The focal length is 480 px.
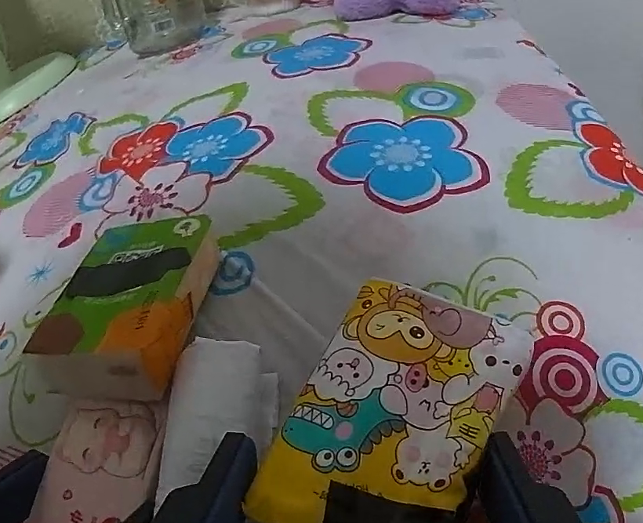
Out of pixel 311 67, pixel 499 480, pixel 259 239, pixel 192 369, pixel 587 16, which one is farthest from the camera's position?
pixel 587 16

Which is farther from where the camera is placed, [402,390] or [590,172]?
[590,172]

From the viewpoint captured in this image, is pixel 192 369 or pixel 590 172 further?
pixel 590 172

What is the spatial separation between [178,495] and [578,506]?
0.334 ft

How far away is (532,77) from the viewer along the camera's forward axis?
0.285 meters

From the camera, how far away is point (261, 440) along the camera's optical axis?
12.9 centimetres

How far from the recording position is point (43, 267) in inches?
8.67

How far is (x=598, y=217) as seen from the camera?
181 mm

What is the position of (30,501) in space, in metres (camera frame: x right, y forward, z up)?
(-0.095, 0.118, -0.071)

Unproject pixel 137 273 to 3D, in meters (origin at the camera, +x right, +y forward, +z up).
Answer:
(-0.064, 0.160, -0.003)

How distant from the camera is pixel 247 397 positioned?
0.440ft

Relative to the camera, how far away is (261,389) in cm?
14.2

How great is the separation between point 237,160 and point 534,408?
0.626 feet

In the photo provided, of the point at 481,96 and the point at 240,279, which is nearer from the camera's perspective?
the point at 240,279

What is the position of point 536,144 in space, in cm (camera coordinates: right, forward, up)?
(10.8, 22.6, 6.3)

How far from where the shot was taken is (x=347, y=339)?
0.408 ft

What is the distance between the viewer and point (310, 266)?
185 mm

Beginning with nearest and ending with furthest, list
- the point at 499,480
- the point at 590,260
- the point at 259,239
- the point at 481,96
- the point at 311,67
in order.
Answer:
1. the point at 499,480
2. the point at 590,260
3. the point at 259,239
4. the point at 481,96
5. the point at 311,67

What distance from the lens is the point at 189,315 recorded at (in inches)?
6.14

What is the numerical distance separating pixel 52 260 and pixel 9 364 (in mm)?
63

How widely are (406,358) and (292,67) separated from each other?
0.282 m

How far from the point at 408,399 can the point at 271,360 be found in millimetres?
60

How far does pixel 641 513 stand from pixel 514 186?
14.7cm
